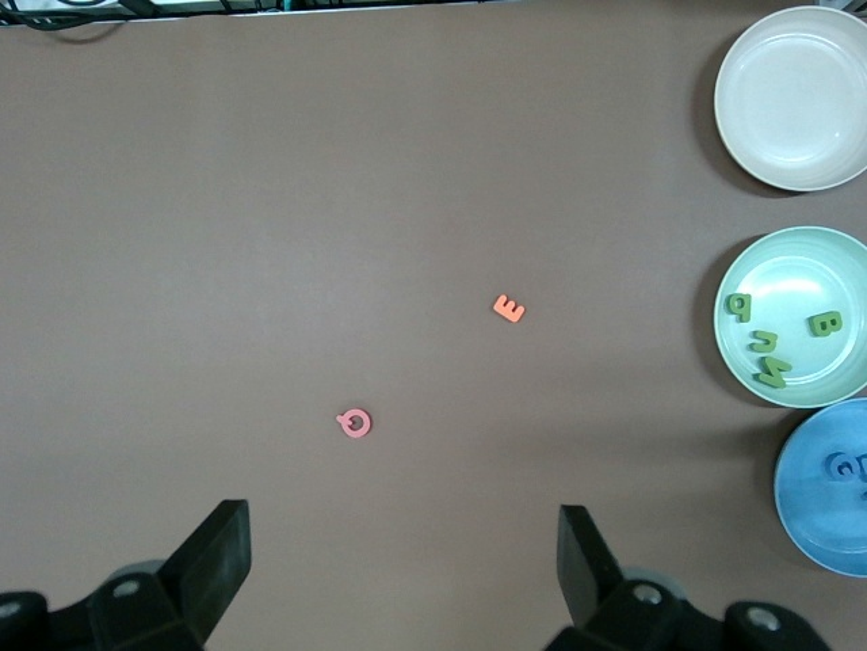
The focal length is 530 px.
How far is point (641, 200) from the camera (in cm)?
59.2
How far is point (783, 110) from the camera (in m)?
0.583
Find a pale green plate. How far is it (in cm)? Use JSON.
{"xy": [799, 277], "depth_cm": 58.5}
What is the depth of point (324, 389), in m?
0.604
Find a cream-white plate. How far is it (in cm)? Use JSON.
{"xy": [793, 95], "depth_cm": 58.2}
